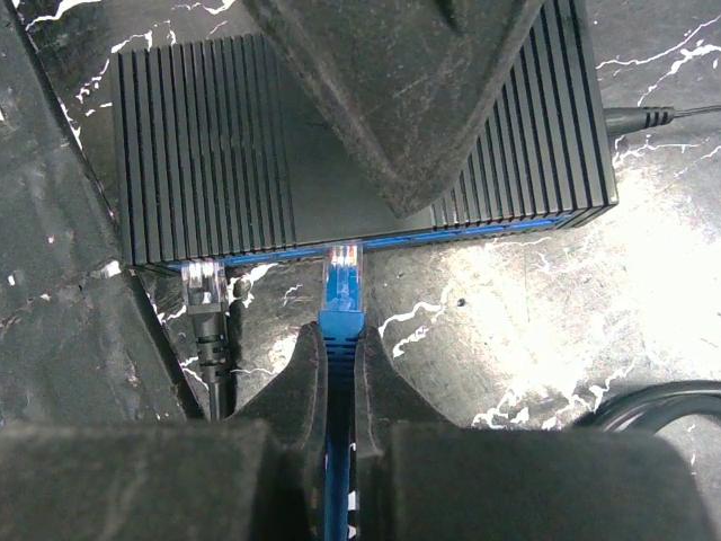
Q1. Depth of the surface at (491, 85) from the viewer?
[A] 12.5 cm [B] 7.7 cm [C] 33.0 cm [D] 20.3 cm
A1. [B] 7.7 cm

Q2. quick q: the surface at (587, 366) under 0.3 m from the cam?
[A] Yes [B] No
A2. [A] Yes

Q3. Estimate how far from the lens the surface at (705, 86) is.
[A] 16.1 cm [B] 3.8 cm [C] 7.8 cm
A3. [A] 16.1 cm

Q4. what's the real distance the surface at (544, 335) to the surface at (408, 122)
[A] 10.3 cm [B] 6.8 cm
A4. [A] 10.3 cm

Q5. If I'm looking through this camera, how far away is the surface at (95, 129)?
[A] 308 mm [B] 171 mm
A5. [B] 171 mm

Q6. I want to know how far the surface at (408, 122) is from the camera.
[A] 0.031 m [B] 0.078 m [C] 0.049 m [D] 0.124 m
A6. [B] 0.078 m

